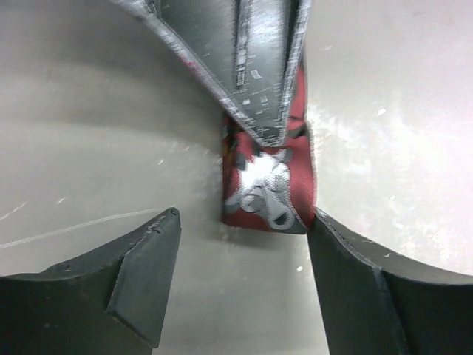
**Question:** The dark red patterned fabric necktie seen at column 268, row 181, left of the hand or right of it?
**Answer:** Right.

